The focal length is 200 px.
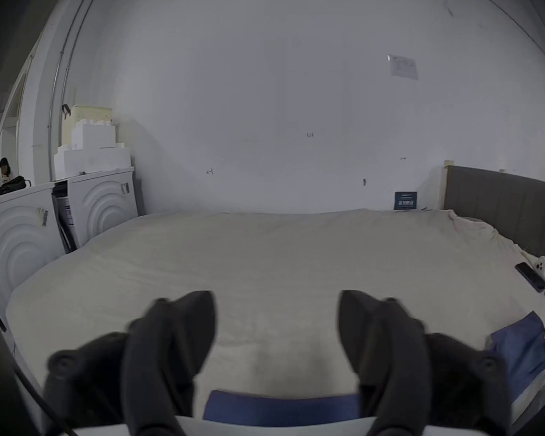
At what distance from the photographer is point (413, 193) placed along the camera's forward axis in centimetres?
107.5

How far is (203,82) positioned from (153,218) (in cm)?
93.0

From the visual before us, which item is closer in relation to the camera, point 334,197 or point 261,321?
point 261,321

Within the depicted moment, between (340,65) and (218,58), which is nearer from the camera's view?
(340,65)

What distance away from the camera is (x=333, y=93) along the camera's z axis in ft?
3.199

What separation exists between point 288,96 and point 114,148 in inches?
47.50

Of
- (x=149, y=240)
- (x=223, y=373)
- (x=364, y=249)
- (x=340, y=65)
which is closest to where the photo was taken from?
(x=223, y=373)

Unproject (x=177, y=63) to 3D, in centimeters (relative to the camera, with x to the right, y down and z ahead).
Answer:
(-69.7, -109.4, 101.2)

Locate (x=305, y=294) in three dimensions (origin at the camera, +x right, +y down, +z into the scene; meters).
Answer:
(0.078, 0.185, 0.447)

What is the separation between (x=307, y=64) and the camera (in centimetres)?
93.6

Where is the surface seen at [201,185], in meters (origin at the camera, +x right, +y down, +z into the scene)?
(-0.474, -0.210, 1.251)

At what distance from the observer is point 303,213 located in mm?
1209

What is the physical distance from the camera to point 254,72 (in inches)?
38.98

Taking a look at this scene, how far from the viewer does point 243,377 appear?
0.249 meters

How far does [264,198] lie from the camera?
47.83 inches

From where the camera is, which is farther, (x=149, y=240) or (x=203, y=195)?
(x=203, y=195)

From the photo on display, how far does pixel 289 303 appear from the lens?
1.387 feet

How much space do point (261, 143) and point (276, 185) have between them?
0.273 m

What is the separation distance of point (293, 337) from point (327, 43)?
1443mm

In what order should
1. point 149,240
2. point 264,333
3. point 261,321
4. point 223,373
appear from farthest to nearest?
point 149,240
point 261,321
point 264,333
point 223,373

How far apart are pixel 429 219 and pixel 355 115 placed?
2.407 feet

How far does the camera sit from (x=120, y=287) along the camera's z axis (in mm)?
438

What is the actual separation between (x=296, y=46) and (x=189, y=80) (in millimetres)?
739
